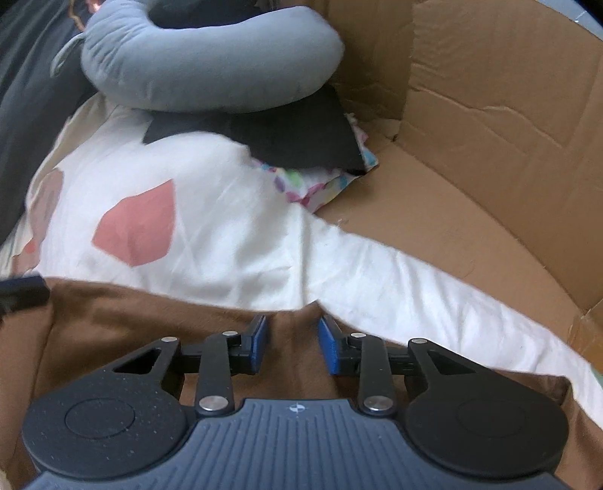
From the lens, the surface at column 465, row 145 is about 0.227 meters away.
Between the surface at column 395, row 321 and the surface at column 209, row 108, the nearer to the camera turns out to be the surface at column 395, row 321.
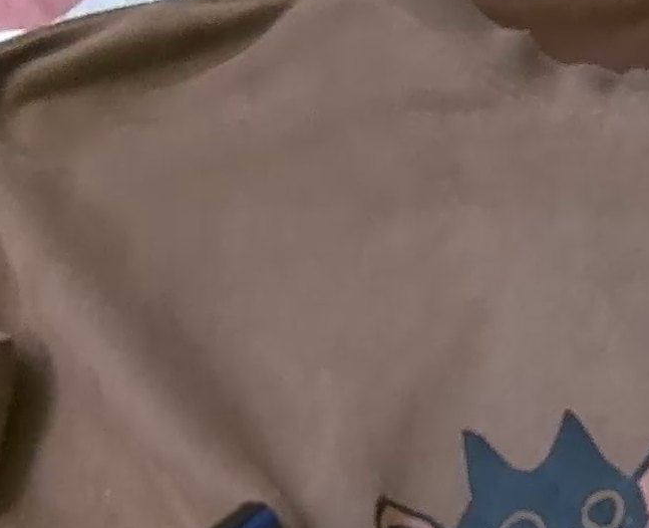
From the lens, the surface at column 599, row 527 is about 0.156 meters away.
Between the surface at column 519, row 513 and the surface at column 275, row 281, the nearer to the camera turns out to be the surface at column 519, row 513.
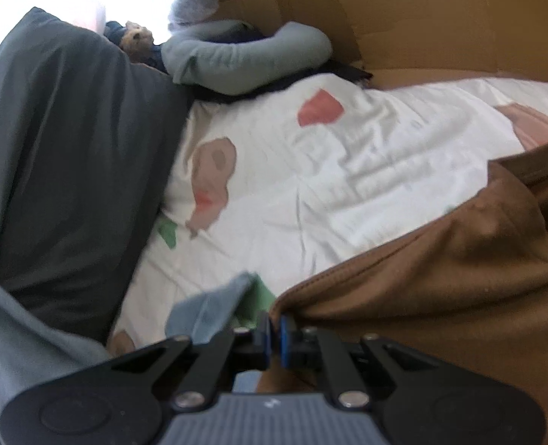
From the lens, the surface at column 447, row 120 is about 0.309 meters away.
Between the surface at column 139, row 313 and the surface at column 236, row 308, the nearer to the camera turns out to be the surface at column 236, row 308.
